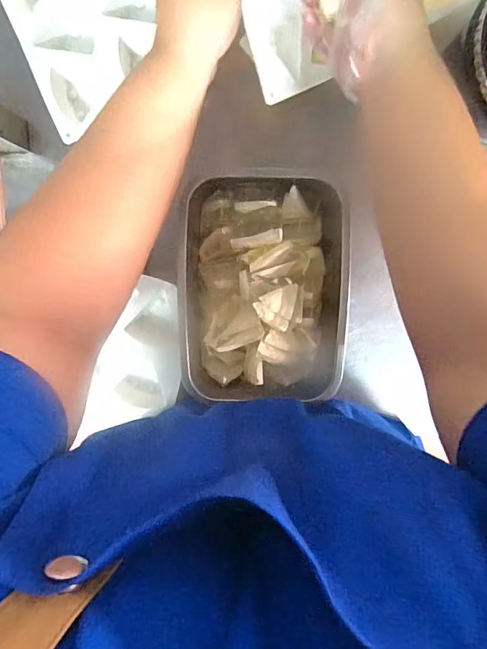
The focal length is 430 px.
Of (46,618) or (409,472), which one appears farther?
(409,472)

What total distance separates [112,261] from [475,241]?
9.24 inches

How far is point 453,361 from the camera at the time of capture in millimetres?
282

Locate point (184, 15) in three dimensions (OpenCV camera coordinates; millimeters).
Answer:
(-39, -201, 278)

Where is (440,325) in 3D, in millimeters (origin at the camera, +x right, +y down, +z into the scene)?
(133, 0, 289)

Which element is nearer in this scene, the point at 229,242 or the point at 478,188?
the point at 478,188

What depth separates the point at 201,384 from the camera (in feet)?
1.370

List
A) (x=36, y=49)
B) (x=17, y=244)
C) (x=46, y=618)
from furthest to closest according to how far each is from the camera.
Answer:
(x=36, y=49), (x=17, y=244), (x=46, y=618)

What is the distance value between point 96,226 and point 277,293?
18.4cm

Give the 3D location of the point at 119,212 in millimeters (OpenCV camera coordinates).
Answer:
(-79, -72, 273)

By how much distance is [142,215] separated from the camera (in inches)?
11.27

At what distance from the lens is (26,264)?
24.7 centimetres

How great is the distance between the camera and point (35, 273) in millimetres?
249

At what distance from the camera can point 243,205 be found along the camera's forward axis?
0.392 metres

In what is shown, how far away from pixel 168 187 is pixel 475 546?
0.877 ft

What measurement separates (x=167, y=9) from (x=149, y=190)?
119 mm

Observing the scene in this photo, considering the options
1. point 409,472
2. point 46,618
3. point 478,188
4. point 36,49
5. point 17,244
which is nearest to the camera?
point 46,618

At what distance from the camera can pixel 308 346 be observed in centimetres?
40.6

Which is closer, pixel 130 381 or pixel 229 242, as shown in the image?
pixel 229 242

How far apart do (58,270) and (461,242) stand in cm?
25.6

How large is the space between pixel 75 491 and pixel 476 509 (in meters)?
0.181

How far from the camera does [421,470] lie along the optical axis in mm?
217

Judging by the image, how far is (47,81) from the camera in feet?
1.281
